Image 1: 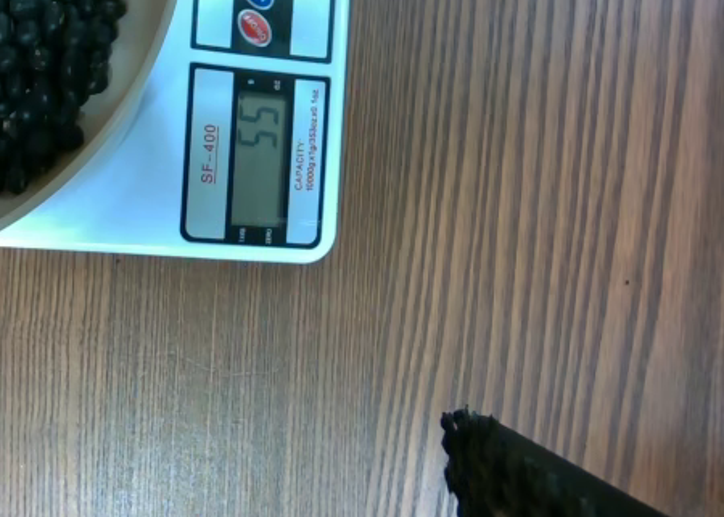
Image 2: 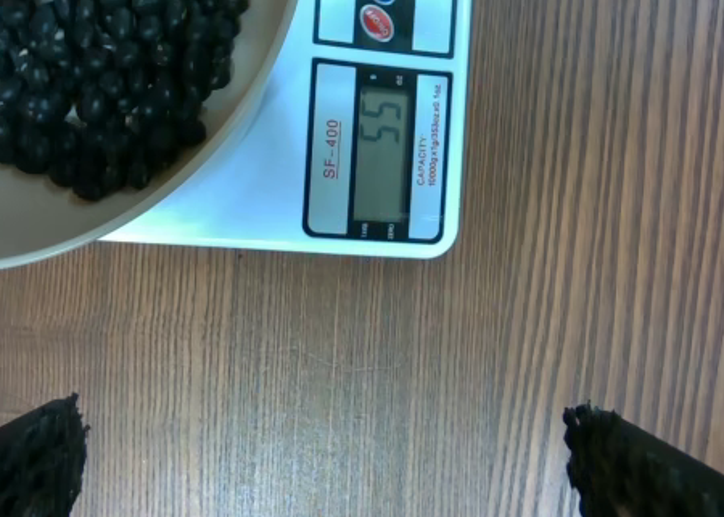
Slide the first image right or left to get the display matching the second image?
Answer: Right.
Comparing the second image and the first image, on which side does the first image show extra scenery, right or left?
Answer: Right.
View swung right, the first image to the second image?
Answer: No.
